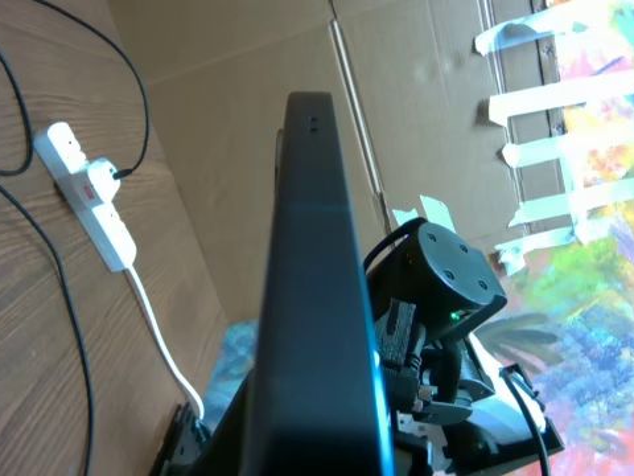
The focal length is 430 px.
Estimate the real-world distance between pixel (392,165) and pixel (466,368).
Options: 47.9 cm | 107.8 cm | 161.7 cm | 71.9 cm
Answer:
71.9 cm
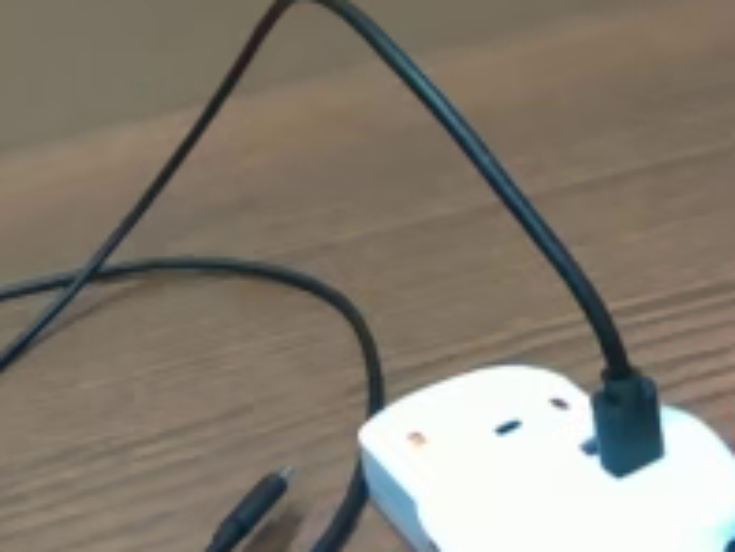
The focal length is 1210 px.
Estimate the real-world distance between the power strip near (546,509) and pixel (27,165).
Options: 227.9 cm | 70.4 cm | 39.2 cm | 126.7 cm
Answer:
39.2 cm
